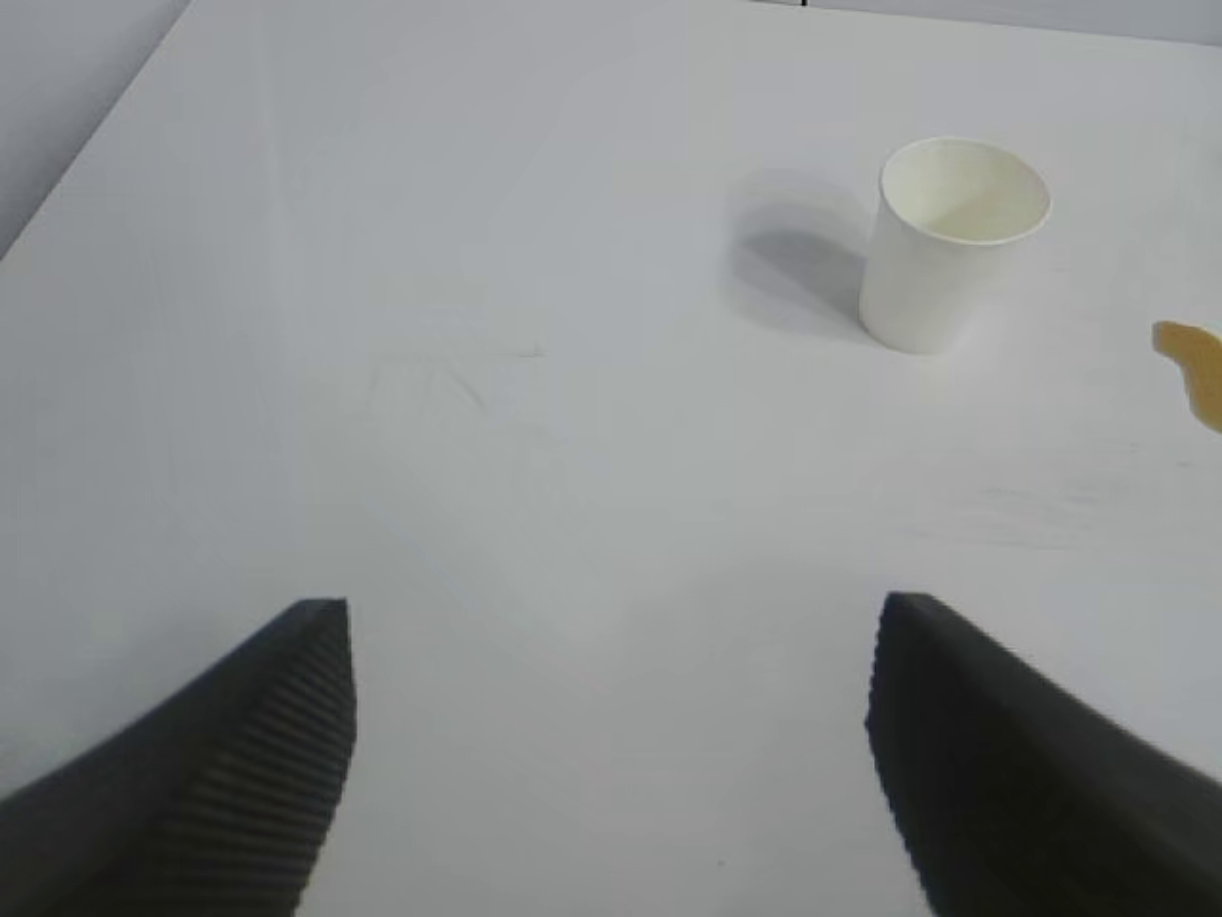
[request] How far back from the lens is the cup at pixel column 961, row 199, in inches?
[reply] Depth: 18.3in.
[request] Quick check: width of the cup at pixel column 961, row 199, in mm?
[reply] 62mm or so.
